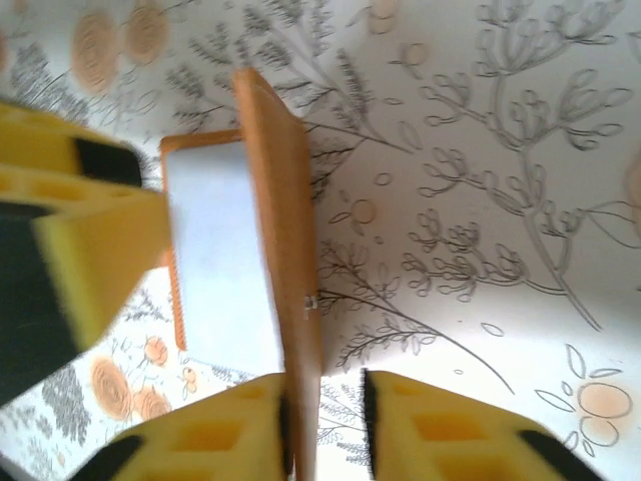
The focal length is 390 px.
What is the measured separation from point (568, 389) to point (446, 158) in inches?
3.17

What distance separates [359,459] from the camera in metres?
0.159

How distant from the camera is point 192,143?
0.580ft

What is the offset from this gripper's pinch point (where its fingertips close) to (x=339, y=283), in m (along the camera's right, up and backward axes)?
(0.005, 0.019, -0.059)

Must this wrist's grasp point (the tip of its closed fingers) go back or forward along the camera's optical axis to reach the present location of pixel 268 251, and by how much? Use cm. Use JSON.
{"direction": "back", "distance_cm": 1.8}

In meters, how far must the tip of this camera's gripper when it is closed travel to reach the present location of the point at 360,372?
0.063

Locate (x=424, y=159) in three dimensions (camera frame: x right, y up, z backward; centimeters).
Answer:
(3.3, 2.7, -13.0)

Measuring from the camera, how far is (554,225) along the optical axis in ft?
0.375

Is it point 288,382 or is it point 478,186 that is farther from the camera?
point 478,186

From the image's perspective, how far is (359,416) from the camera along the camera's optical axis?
0.156m

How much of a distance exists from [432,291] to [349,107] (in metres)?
0.071

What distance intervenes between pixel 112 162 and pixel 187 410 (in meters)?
0.092

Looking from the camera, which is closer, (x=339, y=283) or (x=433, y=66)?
(x=433, y=66)

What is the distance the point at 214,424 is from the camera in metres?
0.071

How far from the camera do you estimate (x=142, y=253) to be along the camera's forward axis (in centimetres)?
10.2

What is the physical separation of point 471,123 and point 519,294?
0.181ft

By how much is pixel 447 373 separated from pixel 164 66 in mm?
179

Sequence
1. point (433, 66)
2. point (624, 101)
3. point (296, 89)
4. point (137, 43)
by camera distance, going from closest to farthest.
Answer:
point (624, 101), point (433, 66), point (296, 89), point (137, 43)

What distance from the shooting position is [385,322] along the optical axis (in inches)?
5.70

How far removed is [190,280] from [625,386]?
6.31 inches

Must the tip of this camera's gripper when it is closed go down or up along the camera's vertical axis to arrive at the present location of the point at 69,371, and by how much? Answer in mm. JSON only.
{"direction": "down", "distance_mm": 53}

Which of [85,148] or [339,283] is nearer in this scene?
[85,148]

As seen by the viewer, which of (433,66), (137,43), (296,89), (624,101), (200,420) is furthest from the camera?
(137,43)

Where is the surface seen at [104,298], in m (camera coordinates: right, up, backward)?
(-0.050, -0.013, -0.089)

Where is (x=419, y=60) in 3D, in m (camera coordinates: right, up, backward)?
(0.031, 0.058, -0.126)

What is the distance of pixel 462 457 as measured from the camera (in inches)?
2.30

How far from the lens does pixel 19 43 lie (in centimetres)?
23.6
